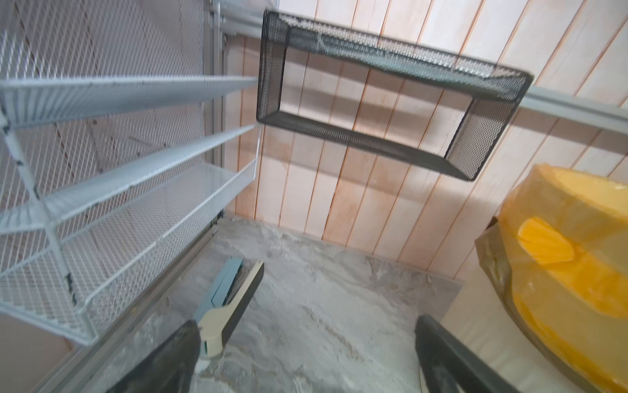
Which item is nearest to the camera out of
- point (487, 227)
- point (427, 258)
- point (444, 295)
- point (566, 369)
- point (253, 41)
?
point (566, 369)

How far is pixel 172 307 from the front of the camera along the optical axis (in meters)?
0.34

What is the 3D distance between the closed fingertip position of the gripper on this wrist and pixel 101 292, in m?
0.17

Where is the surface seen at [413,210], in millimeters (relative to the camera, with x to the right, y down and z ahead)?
(247, 16, 512)

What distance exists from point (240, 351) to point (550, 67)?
652 millimetres

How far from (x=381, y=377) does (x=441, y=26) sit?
1.744ft

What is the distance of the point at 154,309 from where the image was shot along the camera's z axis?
33.2 cm

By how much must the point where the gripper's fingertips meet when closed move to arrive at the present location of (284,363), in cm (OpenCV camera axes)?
(-3.2, 15.9, 21.5)

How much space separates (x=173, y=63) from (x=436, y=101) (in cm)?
45.7

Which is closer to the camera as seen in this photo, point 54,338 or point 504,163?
point 54,338

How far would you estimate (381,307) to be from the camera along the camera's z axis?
0.42 metres

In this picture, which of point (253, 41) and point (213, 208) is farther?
point (253, 41)

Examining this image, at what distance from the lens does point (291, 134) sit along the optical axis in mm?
484

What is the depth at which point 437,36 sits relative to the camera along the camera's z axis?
37.7 cm

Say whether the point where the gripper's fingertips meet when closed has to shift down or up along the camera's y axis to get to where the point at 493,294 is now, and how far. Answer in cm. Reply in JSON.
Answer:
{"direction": "down", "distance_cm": 3.5}

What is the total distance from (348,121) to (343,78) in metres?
0.07

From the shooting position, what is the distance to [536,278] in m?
0.17

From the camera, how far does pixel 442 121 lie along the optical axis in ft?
1.41

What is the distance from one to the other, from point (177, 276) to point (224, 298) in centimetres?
11.6

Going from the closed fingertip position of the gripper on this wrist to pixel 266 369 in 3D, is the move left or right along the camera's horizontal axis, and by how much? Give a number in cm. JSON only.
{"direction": "left", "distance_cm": 5.5}

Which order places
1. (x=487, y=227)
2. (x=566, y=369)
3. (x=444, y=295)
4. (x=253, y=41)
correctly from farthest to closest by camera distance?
1. (x=444, y=295)
2. (x=253, y=41)
3. (x=487, y=227)
4. (x=566, y=369)

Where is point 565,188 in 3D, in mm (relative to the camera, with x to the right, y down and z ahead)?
(202, -11, 172)

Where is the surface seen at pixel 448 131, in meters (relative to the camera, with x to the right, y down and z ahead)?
(0.280, -0.133, 0.436)

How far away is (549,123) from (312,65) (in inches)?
17.74

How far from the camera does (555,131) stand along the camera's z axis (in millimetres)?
408

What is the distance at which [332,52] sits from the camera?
0.28 metres

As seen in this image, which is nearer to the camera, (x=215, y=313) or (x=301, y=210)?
(x=215, y=313)
